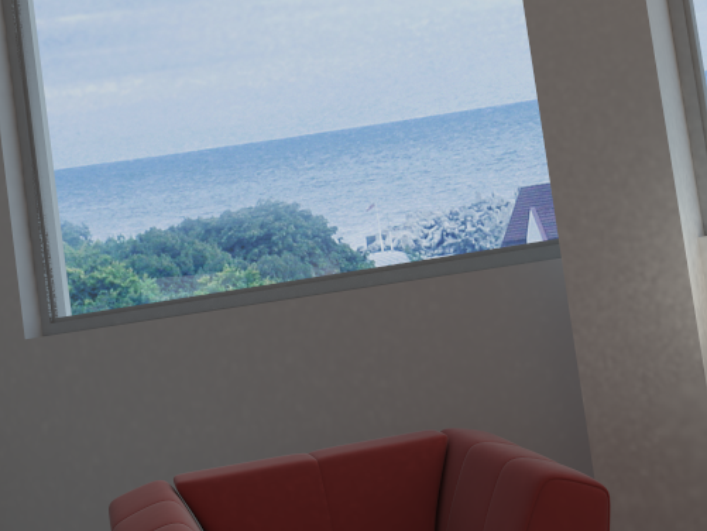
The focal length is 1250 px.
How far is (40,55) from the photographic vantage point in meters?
5.35

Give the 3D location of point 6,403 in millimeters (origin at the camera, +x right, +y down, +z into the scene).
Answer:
(-1418, 560, 5325)

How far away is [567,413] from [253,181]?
154 centimetres

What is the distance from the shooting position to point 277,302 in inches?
185

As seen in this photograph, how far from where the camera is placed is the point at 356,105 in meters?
4.66

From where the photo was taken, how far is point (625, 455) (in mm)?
3887

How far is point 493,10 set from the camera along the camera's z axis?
4.38 m

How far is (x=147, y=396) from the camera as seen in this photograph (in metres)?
4.99

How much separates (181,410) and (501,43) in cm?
187

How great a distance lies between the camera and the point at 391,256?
15.1 feet

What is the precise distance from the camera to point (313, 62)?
4.74m

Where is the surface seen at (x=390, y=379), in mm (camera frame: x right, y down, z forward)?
(133, 403, 4488)

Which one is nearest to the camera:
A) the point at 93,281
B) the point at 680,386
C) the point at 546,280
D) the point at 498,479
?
the point at 498,479

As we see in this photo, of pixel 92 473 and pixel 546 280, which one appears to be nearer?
pixel 546 280

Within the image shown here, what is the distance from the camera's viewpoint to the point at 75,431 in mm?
5162

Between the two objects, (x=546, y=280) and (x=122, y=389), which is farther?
(x=122, y=389)

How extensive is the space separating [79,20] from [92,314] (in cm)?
121

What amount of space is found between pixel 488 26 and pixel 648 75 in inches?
30.7

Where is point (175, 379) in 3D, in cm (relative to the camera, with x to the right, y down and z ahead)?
(-68, 43, 492)

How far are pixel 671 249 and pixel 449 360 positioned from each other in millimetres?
947

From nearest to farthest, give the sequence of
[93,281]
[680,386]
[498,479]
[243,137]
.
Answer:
[498,479] < [680,386] < [243,137] < [93,281]

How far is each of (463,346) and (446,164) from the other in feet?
2.17

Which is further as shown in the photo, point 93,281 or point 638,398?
point 93,281
